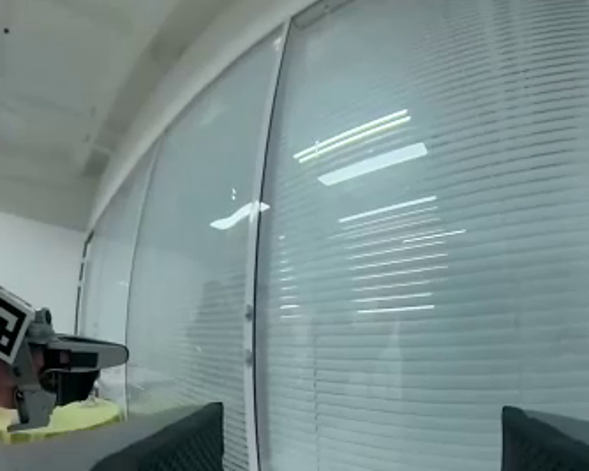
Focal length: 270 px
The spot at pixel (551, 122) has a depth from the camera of 27.6 cm.
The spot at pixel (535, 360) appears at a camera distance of 22.0 cm.
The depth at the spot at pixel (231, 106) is 99.0 cm.
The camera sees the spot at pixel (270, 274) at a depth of 60.0 cm.
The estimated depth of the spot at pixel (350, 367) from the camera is 40.6 cm.
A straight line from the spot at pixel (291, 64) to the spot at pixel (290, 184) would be 46.9 cm long.
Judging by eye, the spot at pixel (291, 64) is 82.0 cm from the camera.
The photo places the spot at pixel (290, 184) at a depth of 63.8 cm.
